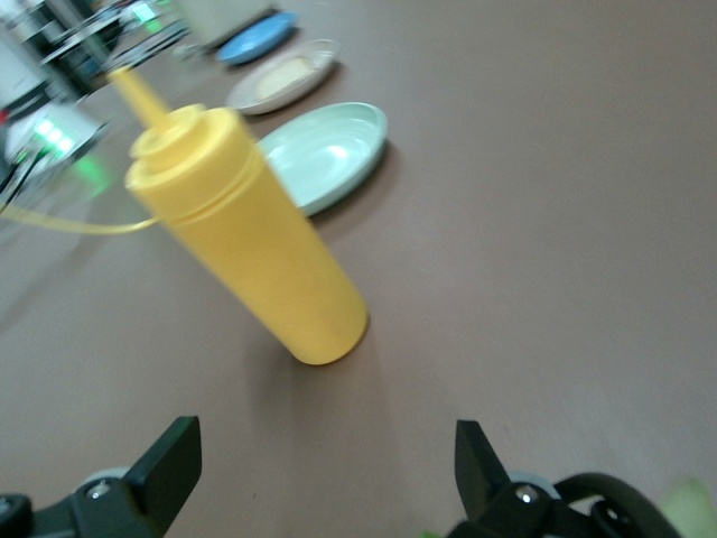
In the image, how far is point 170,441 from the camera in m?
0.130

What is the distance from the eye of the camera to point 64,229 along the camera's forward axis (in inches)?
27.89

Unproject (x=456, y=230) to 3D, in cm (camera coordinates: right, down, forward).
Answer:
(7.2, -3.1, 32.8)

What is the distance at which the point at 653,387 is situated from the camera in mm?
203

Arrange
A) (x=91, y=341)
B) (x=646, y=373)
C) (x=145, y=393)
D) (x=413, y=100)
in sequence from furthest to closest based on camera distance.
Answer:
(x=413, y=100)
(x=91, y=341)
(x=145, y=393)
(x=646, y=373)

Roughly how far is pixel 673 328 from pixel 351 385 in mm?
180

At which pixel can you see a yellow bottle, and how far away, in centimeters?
(241,231), 21.9 centimeters

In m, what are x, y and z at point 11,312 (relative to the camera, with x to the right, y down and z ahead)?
(-0.466, 0.055, 0.572)

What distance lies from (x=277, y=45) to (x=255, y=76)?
22.1 cm

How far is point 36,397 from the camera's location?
16.34 inches

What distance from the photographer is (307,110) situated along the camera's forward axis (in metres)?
0.615

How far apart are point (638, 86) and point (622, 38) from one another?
0.302 feet

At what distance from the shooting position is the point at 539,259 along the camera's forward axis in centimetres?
27.8

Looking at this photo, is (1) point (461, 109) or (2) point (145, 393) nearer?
(2) point (145, 393)

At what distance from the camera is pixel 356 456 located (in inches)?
9.52

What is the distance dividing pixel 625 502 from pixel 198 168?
0.192 m

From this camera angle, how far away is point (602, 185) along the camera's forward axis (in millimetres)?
298

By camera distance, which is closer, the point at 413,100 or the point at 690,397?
the point at 690,397
